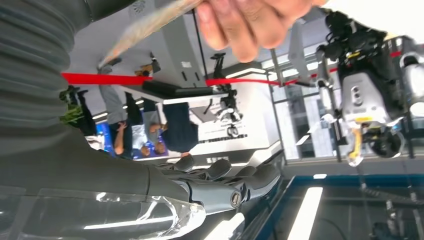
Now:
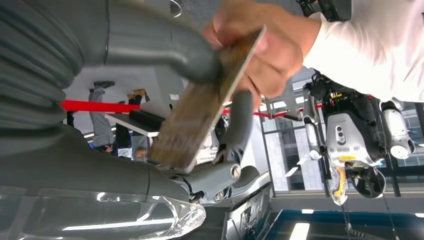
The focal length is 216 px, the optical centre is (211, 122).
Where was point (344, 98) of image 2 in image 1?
[361, 57]
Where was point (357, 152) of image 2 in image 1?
[374, 113]
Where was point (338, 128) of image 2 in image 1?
[354, 89]
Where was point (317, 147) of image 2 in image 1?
[331, 111]
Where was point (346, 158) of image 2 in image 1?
[363, 119]
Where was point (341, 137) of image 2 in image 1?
[357, 98]
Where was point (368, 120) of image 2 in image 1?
[387, 78]
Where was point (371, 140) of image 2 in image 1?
[390, 99]
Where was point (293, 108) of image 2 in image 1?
[305, 74]
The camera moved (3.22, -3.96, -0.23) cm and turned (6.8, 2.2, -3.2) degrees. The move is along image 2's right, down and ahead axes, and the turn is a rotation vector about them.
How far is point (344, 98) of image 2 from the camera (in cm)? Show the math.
Same point in image 1: (361, 57)
Lens distortion: small
With the camera's turn undone = (361, 57) rotated by (-6.8, -2.2, 3.2) degrees = (348, 93)
Disparity in y = 93 - 98 = -5 px, too small to triangulate
Estimated depth: about 165.3 cm
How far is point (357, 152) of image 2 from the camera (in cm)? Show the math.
Same point in image 1: (374, 113)
Lens distortion: small
With the camera's turn undone = (374, 113) rotated by (-6.8, -2.2, 3.2) degrees = (362, 147)
Disparity in x = 362 - 357 = 5 px, too small to triangulate
Estimated depth: about 151.4 cm
